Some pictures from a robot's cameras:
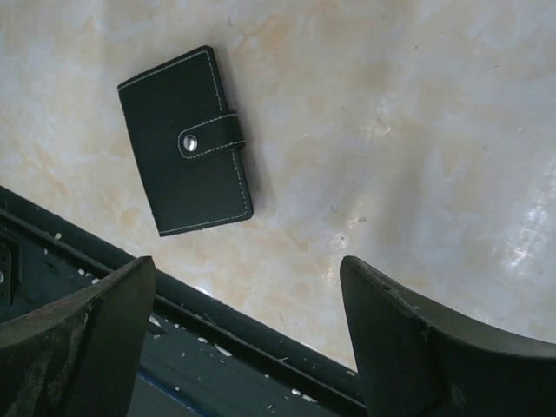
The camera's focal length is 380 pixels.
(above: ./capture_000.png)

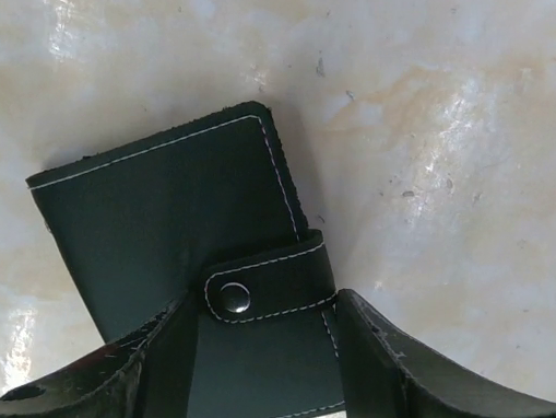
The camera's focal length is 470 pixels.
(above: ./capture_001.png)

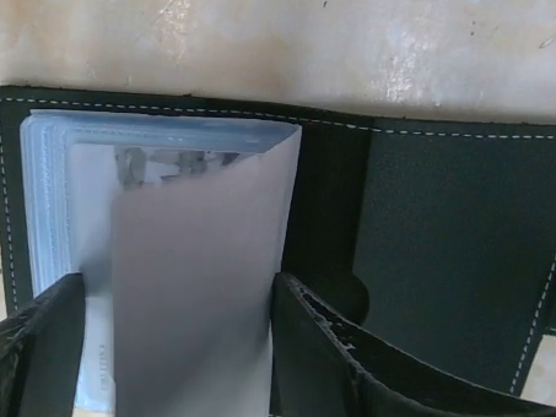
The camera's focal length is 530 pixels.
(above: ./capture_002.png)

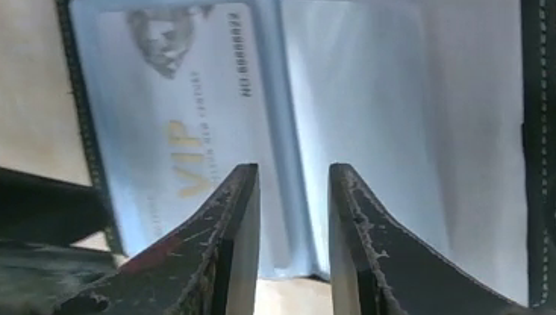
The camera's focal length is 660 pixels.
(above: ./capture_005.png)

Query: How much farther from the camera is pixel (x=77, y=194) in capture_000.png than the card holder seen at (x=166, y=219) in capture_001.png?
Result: 6.3 inches
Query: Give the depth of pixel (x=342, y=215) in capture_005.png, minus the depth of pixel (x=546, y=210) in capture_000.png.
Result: -2.4 inches
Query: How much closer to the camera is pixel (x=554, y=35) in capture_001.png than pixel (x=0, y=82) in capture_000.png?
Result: 6.8 inches
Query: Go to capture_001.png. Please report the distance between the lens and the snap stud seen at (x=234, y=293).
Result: about 5.4 inches
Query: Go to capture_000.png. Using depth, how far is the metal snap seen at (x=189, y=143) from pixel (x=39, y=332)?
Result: about 6.5 inches
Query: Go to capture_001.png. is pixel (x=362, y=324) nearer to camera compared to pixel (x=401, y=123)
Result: yes
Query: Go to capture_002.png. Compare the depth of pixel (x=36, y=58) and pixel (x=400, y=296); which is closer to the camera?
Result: pixel (x=36, y=58)
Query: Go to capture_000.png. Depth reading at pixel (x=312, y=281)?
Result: about 9.2 inches
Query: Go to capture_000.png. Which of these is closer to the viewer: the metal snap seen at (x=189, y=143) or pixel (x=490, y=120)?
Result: pixel (x=490, y=120)
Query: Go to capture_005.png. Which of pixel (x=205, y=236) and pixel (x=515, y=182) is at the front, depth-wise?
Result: pixel (x=205, y=236)
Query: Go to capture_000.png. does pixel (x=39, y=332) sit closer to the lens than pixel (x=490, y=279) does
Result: yes
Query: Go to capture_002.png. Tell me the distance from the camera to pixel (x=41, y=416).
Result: about 3.6 inches
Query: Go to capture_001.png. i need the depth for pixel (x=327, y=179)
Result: about 5.8 inches
